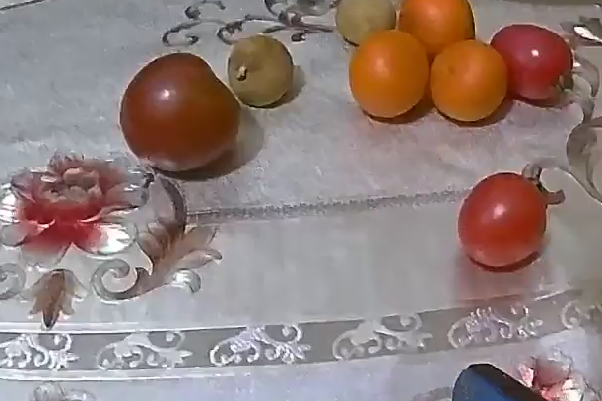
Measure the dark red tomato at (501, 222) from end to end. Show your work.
True size ≈ 2.9 cm
Edges: (501, 173), (501, 268)
Size in the image = 268 - 173 = 95 px
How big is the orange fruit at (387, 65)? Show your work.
True size ≈ 3.3 cm
Edges: (384, 30), (393, 118)
Size in the image = √((393 - 384)² + (118 - 30)²) = 88 px
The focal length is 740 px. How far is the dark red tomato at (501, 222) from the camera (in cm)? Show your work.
Distance from the camera = focal length · true size / size in the image = 740 · 2.9 / 95 = 22.6 cm
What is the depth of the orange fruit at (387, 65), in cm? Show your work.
Distance from the camera = focal length · true size / size in the image = 740 · 3.3 / 88 = 27.8 cm
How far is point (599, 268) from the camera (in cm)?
21.2
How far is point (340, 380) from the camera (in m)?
0.203
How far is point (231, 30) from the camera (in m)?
0.327
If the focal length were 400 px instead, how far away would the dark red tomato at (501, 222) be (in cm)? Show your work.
Distance from the camera = focal length · true size / size in the image = 400 · 2.9 / 95 = 12.2 cm
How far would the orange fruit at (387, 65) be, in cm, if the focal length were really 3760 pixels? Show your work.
Distance from the camera = focal length · true size / size in the image = 3760 · 3.3 / 88 = 141.0 cm
